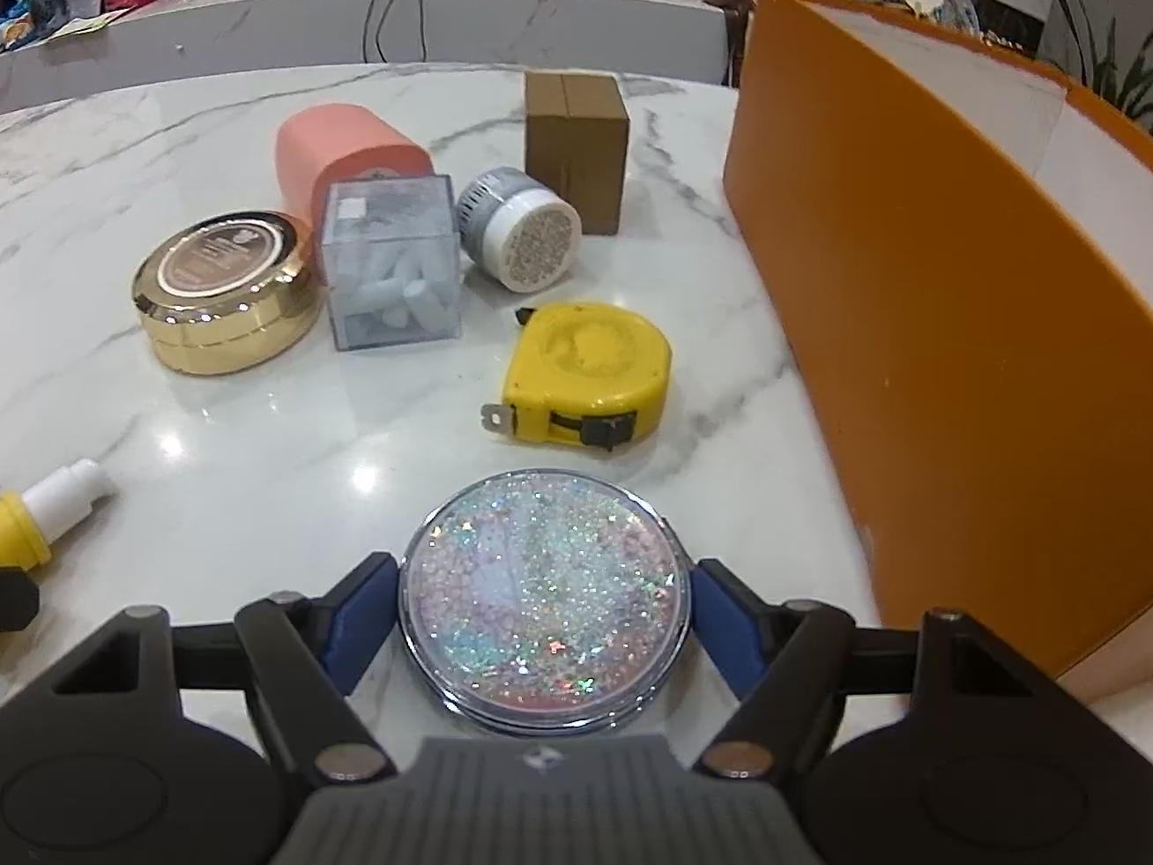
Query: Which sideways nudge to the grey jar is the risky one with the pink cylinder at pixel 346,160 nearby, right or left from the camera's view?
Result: left
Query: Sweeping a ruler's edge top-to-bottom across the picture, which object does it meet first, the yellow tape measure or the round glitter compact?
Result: the yellow tape measure
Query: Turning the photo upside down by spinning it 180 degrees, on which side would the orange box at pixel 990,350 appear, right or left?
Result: left
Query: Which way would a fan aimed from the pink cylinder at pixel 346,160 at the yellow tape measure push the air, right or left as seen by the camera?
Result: right
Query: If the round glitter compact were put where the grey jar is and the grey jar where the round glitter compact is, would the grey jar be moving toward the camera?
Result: yes
